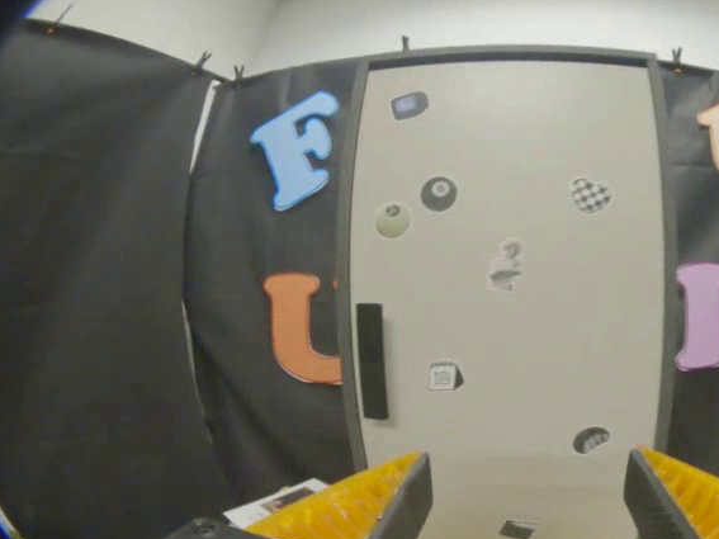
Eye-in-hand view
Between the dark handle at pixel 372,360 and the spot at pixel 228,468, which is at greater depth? the spot at pixel 228,468
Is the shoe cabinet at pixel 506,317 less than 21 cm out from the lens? no
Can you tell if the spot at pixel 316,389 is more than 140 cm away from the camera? no
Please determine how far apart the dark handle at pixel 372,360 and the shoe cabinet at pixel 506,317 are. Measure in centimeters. 17.3 cm
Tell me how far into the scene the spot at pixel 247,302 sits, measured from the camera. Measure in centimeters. 118.7 cm
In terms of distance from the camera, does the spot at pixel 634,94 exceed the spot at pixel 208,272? no
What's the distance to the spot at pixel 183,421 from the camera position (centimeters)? 114.2 cm
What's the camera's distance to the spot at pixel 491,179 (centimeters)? 45.5 cm
